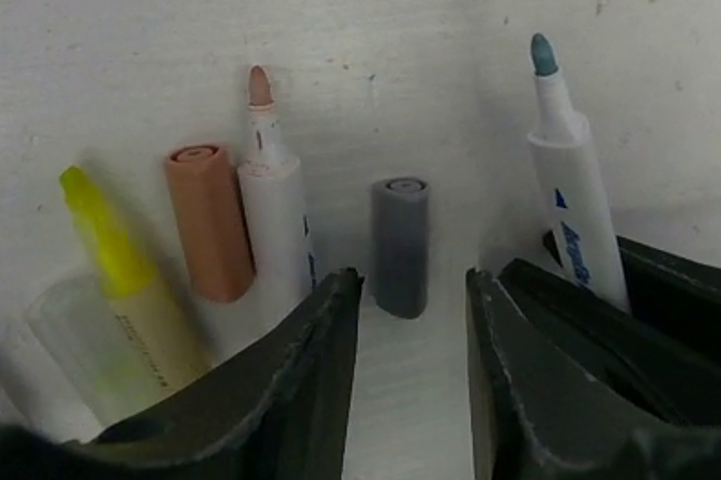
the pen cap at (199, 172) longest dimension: 32 millimeters.
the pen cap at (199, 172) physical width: 12 millimeters.
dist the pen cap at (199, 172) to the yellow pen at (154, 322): 33 millimeters.
